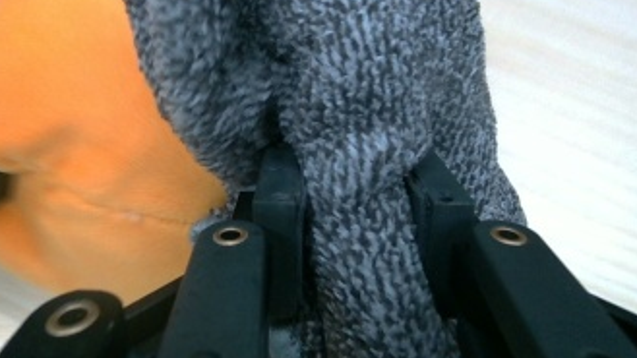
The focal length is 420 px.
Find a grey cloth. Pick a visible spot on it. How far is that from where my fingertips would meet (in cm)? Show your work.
Where the fingertips would meet: pixel (340, 173), depth ≈ 11.2 cm
Grey cloth: pixel (303, 8), depth ≈ 7.4 cm
Forward = object depth − fingertip depth = 7.4 − 11.2 = -3.8 cm
Right of the fingertips ≈ -1.0 cm
Down from the fingertips ≈ -3.2 cm
Distance = √(forward² + right² + down²) = √((-3.8)² + (-1.0)² + (-3.2)²) = 5.1 cm
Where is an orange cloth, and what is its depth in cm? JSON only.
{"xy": [37, 107], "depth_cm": 11.5}
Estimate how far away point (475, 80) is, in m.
0.092
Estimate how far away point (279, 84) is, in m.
0.080
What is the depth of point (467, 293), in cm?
7.0
